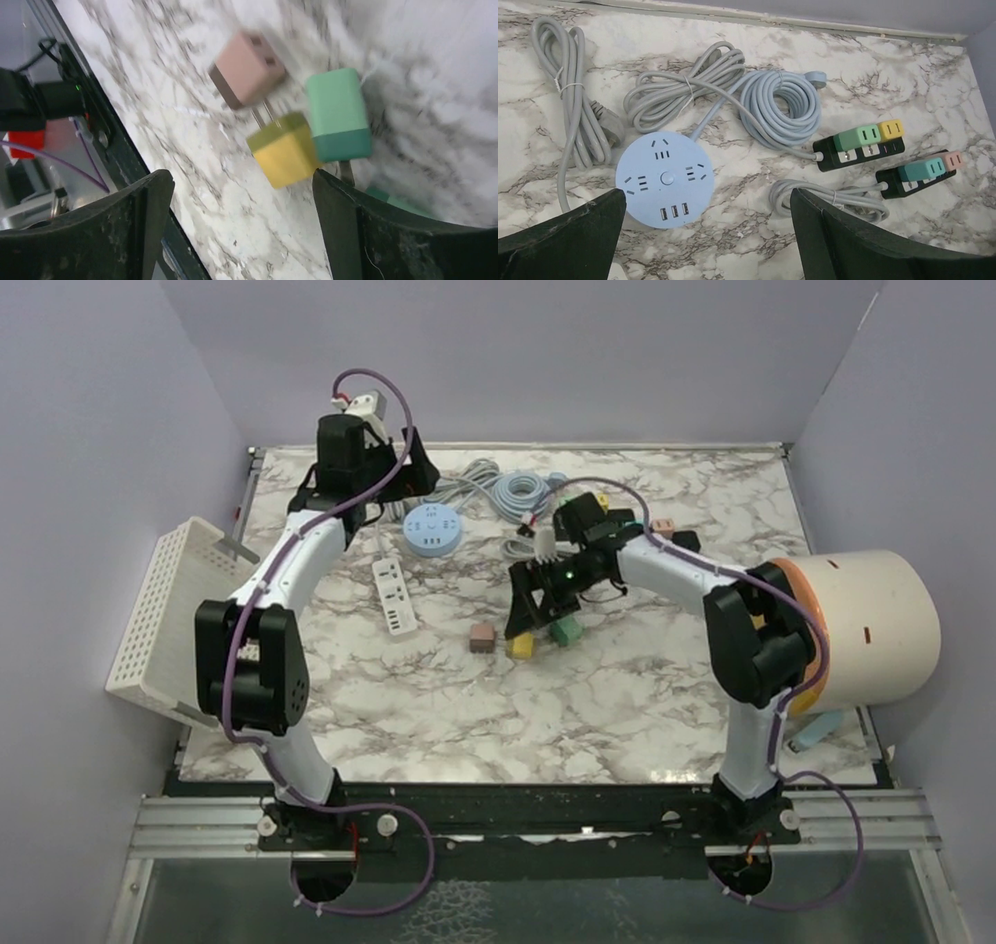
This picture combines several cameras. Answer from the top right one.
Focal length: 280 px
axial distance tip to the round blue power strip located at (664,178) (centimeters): 10.1
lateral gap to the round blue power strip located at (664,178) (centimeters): left by 5.6
